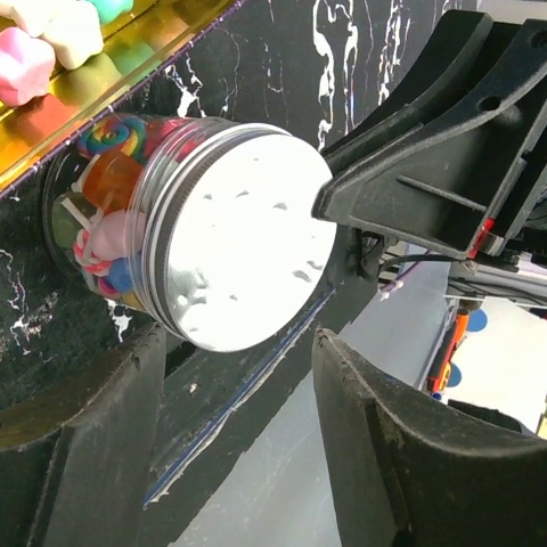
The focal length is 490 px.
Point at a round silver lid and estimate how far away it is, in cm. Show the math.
Position in the image: (247, 244)
Endpoints: (171, 319), (326, 164)
Size in pixels = √((326 - 171)² + (319 - 164)²) = 219 px
Actual size ≈ 8.0 cm
Distance = focal length × actual size / size in pixels = 490 × 8.0 / 219 = 17.9 cm
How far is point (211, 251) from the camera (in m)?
0.16
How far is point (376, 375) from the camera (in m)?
0.10
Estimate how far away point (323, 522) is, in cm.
57.8
